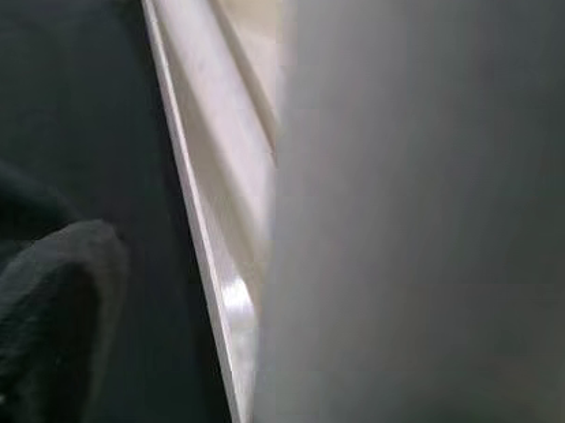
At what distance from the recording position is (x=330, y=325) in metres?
0.068

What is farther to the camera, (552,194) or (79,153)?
(79,153)

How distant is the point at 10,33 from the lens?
387 mm

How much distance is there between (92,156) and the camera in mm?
294

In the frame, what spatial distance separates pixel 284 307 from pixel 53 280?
3.0 cm

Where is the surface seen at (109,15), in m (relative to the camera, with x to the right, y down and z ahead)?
(-0.132, -0.150, 0.401)

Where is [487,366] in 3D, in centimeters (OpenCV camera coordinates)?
(2.1, 1.6, 6.0)

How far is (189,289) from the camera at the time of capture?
0.777 feet

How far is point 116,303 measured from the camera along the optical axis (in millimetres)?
86

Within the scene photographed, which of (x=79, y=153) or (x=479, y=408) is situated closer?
(x=479, y=408)

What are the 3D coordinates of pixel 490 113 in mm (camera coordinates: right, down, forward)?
(18, -9, 50)

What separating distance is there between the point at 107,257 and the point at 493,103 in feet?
0.183

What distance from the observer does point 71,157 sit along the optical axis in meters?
0.295

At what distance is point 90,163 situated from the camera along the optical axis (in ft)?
0.953

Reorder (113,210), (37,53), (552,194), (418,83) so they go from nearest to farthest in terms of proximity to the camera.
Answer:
(552,194)
(418,83)
(113,210)
(37,53)

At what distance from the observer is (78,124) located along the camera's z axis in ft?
1.033

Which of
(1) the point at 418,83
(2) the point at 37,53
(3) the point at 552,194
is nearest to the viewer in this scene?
(3) the point at 552,194

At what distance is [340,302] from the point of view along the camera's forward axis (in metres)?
0.066

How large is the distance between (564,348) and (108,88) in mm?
327

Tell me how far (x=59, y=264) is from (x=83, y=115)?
0.274 metres

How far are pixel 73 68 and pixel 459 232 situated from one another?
13.91 inches

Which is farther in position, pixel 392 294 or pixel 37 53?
pixel 37 53

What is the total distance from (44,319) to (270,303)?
0.098 feet
